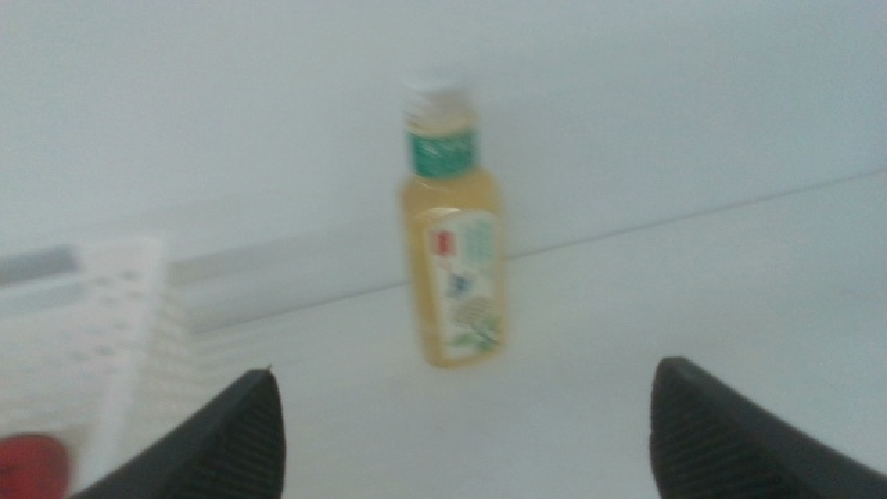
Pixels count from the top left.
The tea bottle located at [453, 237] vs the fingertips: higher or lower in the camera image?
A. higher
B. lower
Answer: A
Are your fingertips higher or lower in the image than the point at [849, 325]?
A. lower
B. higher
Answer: A
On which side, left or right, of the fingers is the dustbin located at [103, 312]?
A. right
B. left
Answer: B
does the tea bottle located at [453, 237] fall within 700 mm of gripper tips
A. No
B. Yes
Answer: B
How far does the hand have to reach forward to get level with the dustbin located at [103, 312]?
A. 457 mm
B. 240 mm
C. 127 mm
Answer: B
